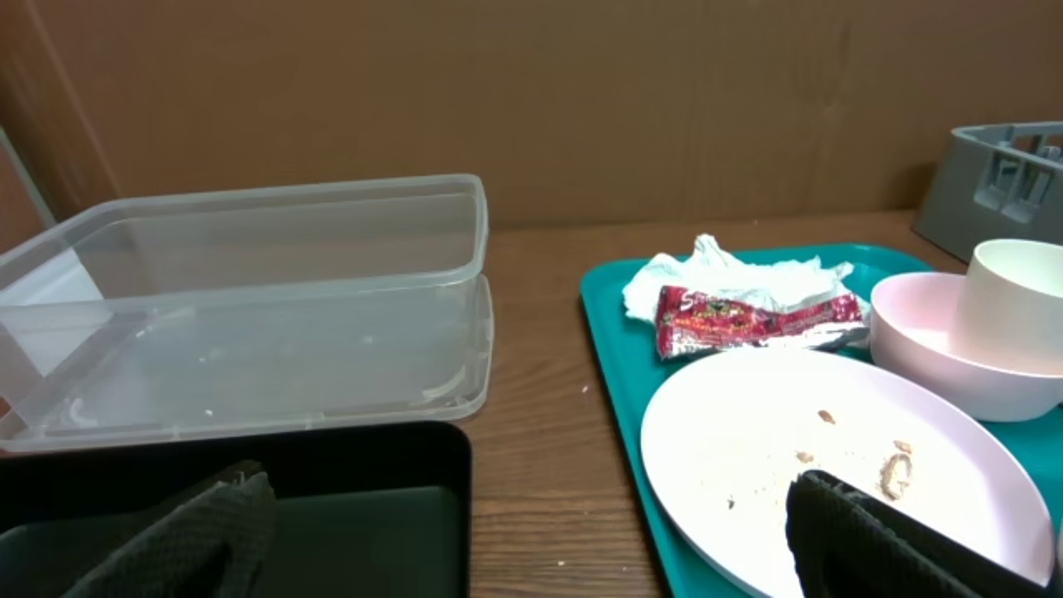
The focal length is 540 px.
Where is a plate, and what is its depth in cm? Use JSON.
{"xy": [761, 414], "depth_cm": 32.8}
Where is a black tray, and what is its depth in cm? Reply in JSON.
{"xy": [371, 482], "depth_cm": 30.0}
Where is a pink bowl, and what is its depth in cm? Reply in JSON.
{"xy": [1002, 396], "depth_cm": 29.7}
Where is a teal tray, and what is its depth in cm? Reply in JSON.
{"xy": [633, 371], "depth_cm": 38.1}
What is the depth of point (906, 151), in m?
0.58
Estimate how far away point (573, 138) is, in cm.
56.2
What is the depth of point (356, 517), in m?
0.29
